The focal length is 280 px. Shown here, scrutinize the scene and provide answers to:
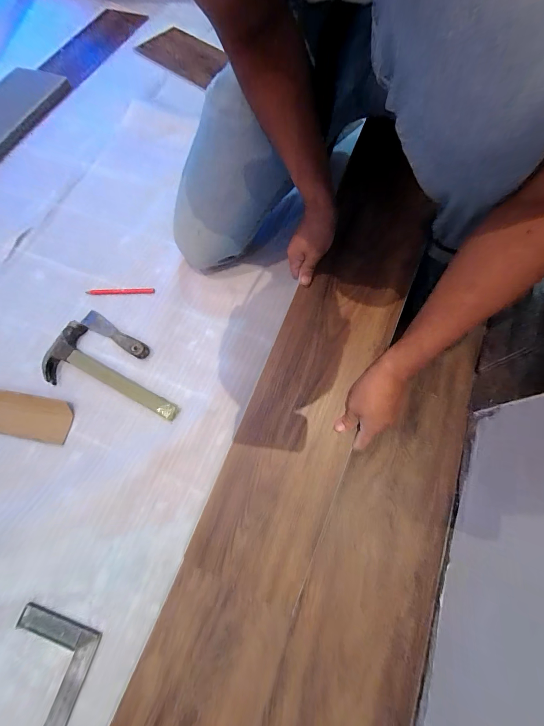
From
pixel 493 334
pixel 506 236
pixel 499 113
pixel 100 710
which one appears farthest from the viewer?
pixel 493 334

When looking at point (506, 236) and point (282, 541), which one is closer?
point (506, 236)

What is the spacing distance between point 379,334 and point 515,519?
0.968 ft

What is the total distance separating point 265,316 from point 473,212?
1.202 ft

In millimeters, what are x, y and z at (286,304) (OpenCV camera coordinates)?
(31, -123, 588)

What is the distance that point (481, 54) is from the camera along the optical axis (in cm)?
14.7

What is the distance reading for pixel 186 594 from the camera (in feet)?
1.380

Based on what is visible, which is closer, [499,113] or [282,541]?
[499,113]

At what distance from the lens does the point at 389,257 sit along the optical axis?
493 millimetres

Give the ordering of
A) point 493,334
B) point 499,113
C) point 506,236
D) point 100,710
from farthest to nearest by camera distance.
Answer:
point 493,334 > point 100,710 > point 506,236 > point 499,113

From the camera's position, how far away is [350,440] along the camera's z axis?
45.0 cm

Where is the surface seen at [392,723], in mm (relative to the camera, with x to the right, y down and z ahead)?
(156, 466, 362)

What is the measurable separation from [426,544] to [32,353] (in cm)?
78.6

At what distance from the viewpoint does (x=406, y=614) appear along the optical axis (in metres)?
0.397

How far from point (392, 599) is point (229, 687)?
252mm

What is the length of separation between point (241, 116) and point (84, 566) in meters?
0.734

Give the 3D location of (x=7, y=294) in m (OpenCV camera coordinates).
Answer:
(-0.583, -0.152, 0.617)

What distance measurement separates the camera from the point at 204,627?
0.403 meters

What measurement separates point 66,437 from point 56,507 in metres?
0.113

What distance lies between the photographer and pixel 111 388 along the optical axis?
21.32 inches

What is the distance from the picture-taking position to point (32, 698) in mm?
384

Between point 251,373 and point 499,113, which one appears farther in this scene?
point 251,373

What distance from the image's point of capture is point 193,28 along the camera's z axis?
0.963m
